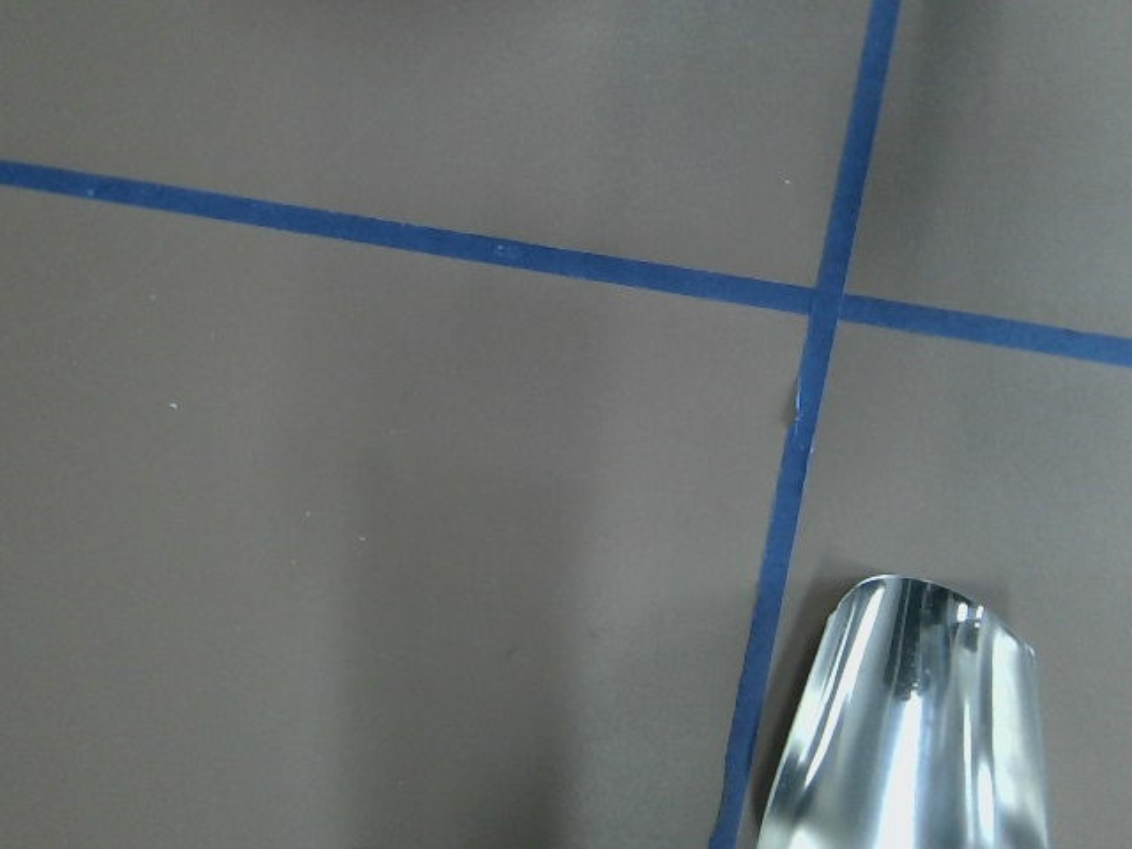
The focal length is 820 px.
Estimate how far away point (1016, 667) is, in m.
0.291
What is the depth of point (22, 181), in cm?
32.3
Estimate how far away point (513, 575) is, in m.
0.315
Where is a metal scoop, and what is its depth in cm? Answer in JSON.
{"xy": [911, 724], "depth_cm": 28.6}
